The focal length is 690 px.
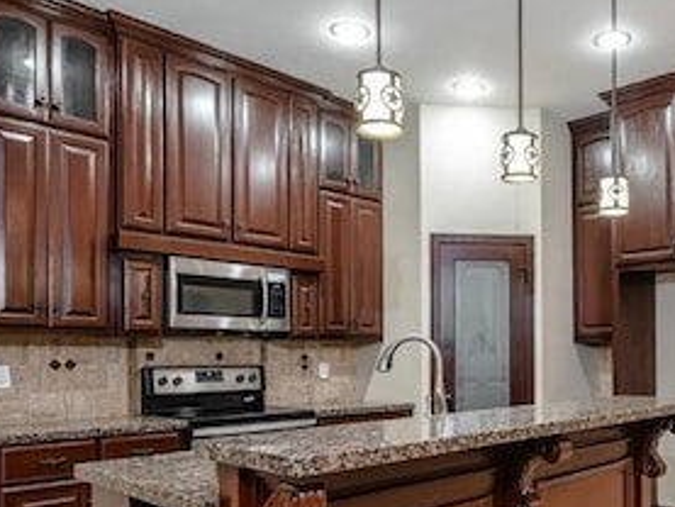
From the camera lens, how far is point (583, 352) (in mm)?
4904

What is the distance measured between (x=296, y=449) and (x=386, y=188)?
360 cm

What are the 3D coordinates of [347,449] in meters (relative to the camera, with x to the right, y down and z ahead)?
(0.02, 0.43, 1.51)

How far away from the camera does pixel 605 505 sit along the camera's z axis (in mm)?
2698

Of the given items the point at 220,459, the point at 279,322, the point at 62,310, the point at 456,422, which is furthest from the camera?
the point at 279,322

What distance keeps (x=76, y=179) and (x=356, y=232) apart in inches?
65.1

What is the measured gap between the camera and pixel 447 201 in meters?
4.91

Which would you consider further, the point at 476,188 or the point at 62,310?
the point at 476,188

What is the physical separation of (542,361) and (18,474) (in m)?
3.02

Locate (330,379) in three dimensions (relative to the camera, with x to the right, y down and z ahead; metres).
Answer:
(-0.03, 0.89, 4.92)

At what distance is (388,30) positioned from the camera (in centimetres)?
394

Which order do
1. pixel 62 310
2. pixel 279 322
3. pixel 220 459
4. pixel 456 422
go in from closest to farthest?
pixel 220 459 < pixel 456 422 < pixel 62 310 < pixel 279 322

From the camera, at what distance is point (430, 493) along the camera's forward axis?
200cm

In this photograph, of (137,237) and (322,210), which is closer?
(137,237)

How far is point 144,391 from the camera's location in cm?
419

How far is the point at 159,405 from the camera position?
165 inches

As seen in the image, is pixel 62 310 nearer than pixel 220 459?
No

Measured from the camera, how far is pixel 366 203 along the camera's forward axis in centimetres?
485

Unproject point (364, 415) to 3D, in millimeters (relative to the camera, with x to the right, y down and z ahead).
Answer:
(177, 1014, 4274)

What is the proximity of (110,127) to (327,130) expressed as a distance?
1.34 m

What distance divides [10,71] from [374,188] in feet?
6.79

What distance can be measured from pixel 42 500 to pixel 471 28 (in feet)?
10.1

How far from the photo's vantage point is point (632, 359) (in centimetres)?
447
